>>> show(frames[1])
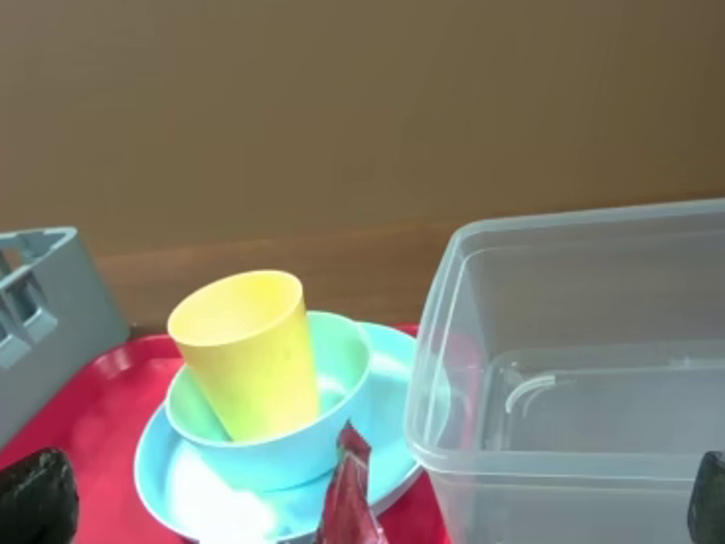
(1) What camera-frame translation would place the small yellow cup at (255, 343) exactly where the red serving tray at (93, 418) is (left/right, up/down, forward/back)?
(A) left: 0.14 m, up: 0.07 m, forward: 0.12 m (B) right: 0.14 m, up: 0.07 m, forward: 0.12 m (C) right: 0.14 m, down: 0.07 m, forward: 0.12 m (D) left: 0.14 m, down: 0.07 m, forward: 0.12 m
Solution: D
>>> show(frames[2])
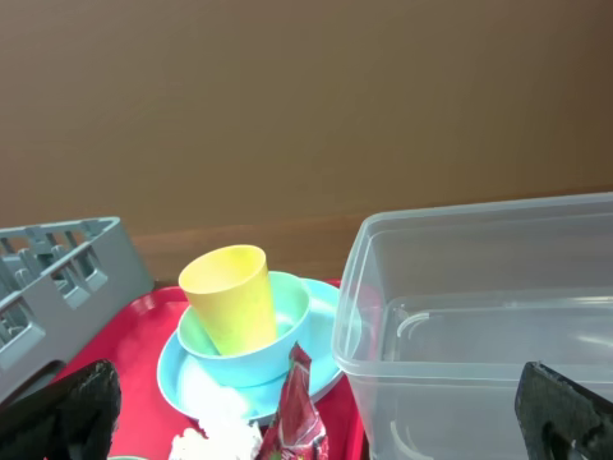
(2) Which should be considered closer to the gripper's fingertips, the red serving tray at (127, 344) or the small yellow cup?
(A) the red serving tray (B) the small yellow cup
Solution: B
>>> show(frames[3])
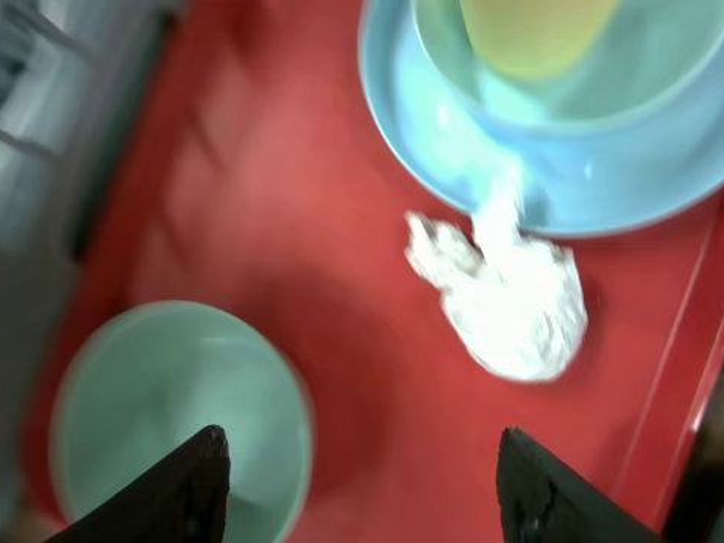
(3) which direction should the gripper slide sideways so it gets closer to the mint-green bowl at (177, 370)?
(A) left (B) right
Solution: A
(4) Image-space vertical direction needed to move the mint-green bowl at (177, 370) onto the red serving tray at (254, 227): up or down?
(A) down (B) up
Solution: B
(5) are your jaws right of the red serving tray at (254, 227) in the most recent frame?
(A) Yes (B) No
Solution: A
